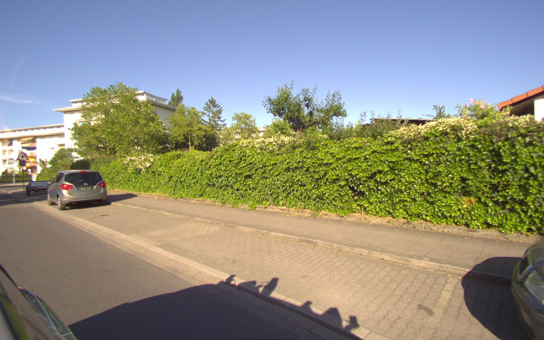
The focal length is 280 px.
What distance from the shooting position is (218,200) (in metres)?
10.2

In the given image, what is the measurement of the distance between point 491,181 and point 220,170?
24.8 feet

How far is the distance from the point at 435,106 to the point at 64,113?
8674 centimetres

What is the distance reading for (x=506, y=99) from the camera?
779 cm

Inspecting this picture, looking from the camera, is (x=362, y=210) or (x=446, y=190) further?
(x=362, y=210)

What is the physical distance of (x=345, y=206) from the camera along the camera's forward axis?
22.9 feet

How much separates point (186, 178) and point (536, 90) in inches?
464

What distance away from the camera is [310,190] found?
7.46 meters

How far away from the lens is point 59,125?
79974 millimetres

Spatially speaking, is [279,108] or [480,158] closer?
[480,158]

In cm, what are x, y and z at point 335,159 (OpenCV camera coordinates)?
(162, -23, 679)

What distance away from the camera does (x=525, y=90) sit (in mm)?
7517

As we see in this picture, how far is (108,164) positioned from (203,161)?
12.2m

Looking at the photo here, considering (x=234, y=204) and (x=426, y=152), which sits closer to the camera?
(x=426, y=152)

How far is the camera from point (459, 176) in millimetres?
5302

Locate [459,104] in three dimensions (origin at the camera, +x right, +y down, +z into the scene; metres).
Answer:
(5.46, -1.79, 8.04)

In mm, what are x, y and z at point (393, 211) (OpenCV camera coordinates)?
(2804, 925, 6286)

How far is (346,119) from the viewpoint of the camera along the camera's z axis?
7.17 m

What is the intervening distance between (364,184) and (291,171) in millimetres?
2036

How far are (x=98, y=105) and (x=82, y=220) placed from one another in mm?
41752

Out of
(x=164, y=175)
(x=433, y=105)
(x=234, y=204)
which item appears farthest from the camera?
(x=433, y=105)

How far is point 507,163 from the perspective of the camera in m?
4.68

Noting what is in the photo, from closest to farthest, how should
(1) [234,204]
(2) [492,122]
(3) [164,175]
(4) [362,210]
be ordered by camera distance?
(2) [492,122]
(4) [362,210]
(1) [234,204]
(3) [164,175]
